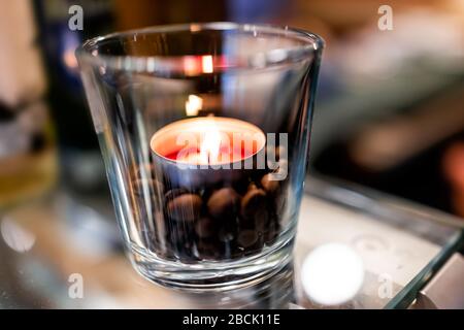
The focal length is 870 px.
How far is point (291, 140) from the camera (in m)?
0.304
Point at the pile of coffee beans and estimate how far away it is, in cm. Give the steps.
Location: (212, 216)
Edges: (140, 220), (283, 211)
Apparent size = √((283 − 140)² + (220 − 211)²) = 143 px
True size ≈ 4.8 cm
Distance = focal length × true size / apparent size = 870 × 4.8 / 143 = 29.2 cm
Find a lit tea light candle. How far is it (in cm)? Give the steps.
Location: (207, 141)
Edges: (151, 143), (265, 139)
Apparent size = √((265 − 151)² + (143 − 139)²) = 114 px
True size ≈ 4.0 cm
Distance = focal length × true size / apparent size = 870 × 4.0 / 114 = 30.5 cm
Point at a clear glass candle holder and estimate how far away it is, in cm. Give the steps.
Location: (205, 144)
Edges: (193, 25), (218, 289)
Apparent size = √((218 − 193)² + (289 − 25)²) = 265 px
True size ≈ 9.1 cm
Distance = focal length × true size / apparent size = 870 × 9.1 / 265 = 29.9 cm
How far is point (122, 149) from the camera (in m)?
0.299
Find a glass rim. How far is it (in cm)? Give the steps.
Location: (174, 63)
Edges: (75, 53), (323, 42)
Apparent size = √((323 − 75)² + (53 − 42)²) = 248 px
True size ≈ 7.8 cm
Distance = focal length × true size / apparent size = 870 × 7.8 / 248 = 27.4 cm
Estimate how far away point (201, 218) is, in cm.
28.8
